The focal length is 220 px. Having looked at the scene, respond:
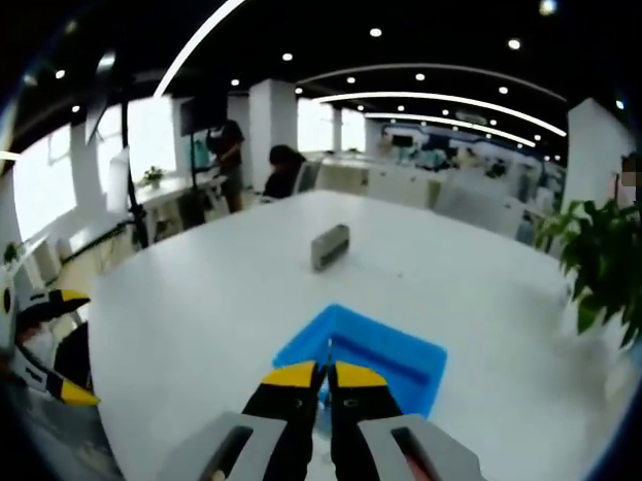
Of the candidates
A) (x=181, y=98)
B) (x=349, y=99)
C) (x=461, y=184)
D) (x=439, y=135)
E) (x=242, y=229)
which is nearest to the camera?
(x=242, y=229)

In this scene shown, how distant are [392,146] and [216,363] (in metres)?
5.435

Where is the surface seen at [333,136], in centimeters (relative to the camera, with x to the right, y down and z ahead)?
(33.0, -284.0, 547.7)

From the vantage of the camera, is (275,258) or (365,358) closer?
(365,358)

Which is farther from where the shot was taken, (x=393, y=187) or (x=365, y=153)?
(x=365, y=153)

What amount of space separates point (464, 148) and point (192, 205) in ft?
17.611

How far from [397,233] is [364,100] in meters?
5.704

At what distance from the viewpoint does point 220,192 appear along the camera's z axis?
2271 mm

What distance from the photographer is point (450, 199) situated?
4.085ft

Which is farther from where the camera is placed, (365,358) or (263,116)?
(263,116)

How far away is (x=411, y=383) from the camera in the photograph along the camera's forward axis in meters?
0.214

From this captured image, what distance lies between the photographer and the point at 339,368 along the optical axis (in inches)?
3.56

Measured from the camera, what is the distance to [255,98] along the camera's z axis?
3.369 metres

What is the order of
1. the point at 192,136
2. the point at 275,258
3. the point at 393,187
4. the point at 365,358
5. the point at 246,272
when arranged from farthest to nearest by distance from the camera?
the point at 393,187 > the point at 192,136 > the point at 275,258 > the point at 246,272 > the point at 365,358

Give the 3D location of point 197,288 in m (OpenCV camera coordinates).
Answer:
(-0.255, 0.096, 0.391)

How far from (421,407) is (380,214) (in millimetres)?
709

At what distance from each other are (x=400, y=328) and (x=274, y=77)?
427.5 cm

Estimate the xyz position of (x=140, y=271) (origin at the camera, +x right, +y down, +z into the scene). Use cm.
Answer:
(-48.9, 7.3, 44.0)

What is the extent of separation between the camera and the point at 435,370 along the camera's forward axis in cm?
20.4

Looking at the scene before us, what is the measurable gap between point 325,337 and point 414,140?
540.1 centimetres

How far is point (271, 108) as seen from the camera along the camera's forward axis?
334.4 cm

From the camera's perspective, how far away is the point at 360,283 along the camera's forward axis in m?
0.416

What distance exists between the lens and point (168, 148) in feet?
10.171
